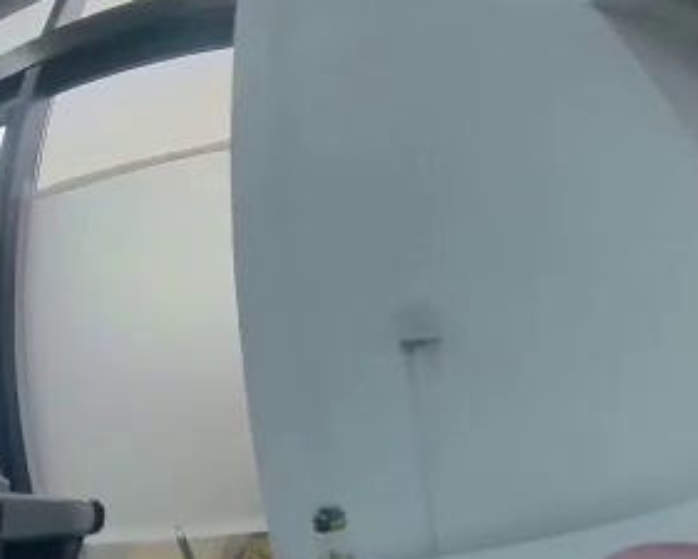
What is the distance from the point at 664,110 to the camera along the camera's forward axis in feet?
3.428

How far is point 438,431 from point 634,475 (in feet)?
1.820

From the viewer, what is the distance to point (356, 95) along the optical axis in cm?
96.1

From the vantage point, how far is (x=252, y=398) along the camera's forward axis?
740 millimetres

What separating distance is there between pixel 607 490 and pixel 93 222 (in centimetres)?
178.7

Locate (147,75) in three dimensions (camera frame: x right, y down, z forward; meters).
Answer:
(-0.798, -0.847, 1.442)

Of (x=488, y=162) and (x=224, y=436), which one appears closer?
(x=488, y=162)

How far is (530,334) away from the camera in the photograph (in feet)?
2.618

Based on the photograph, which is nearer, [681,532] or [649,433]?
[681,532]

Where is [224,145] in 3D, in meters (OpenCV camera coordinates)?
(-0.430, -0.477, 1.334)

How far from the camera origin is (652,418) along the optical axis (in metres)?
0.738

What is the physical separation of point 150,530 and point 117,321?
68.7cm

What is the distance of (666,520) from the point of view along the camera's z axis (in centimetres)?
51.8

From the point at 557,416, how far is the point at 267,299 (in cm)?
70.7

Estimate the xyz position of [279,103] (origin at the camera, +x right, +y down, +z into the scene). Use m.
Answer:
(-0.174, -0.441, 0.948)

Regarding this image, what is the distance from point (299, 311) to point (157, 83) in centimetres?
124.2

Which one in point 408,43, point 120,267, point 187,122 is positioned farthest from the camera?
point 187,122

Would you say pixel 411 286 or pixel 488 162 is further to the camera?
pixel 488 162

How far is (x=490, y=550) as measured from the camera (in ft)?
1.999

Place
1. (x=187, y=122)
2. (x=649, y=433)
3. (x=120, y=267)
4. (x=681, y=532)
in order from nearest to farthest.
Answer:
1. (x=681, y=532)
2. (x=649, y=433)
3. (x=120, y=267)
4. (x=187, y=122)

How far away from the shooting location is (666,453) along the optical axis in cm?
71.0

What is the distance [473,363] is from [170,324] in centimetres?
92.1

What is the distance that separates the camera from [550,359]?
781 millimetres
